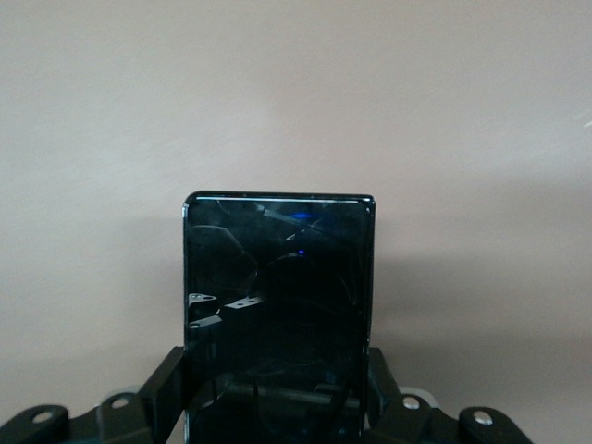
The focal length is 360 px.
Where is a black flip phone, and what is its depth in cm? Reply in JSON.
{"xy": [278, 264], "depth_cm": 13.0}
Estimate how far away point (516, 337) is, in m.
0.205
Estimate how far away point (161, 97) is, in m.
0.183
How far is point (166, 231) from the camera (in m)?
0.185
